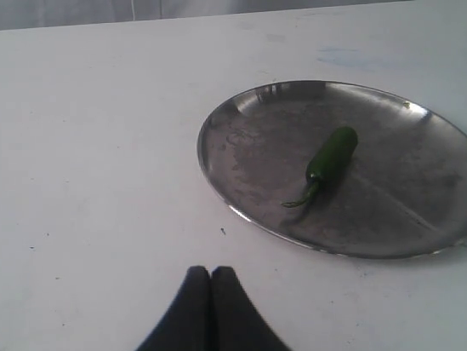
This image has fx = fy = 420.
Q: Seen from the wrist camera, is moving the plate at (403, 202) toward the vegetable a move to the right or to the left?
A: Left.
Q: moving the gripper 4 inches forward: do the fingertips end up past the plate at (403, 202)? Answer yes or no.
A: No.
